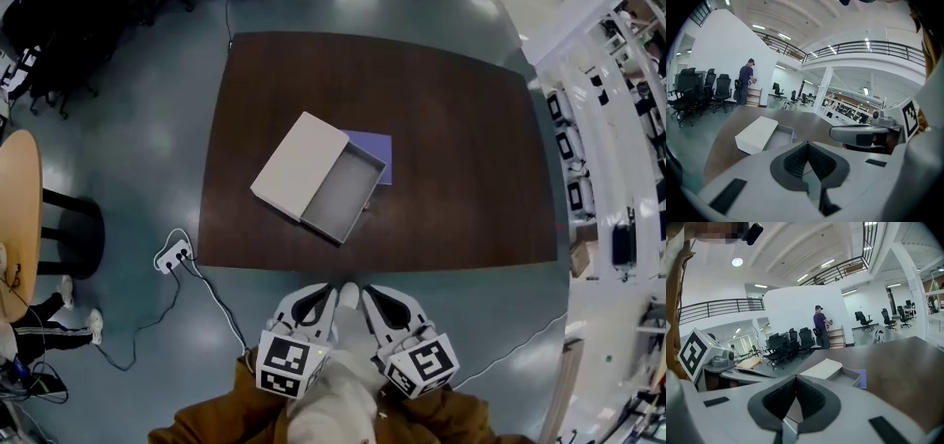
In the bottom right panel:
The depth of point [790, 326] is 11 ft.
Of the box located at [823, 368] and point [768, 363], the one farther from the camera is point [768, 363].
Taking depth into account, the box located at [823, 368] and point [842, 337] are 8 ft apart.
